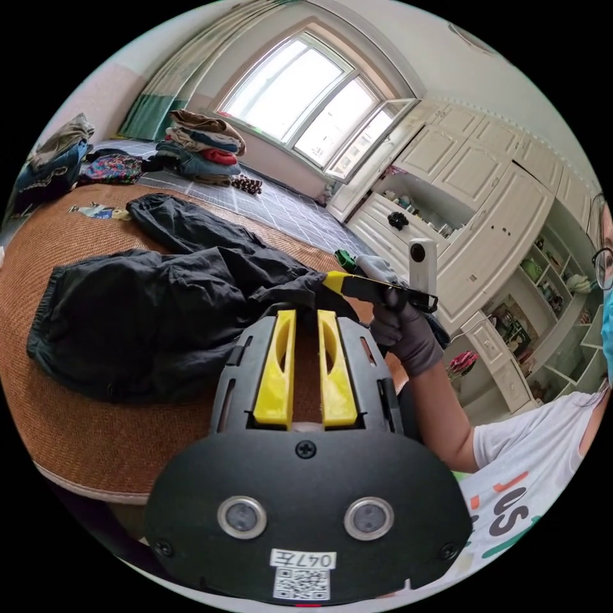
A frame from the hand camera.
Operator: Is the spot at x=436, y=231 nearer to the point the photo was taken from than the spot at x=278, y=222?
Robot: no
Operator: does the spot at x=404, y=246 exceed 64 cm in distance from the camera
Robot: yes
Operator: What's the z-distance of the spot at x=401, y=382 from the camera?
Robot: I'd estimate 44.8 cm.
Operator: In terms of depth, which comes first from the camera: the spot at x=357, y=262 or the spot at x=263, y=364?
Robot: Closer: the spot at x=263, y=364
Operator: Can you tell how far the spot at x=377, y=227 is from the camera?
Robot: I'd estimate 181.8 cm.
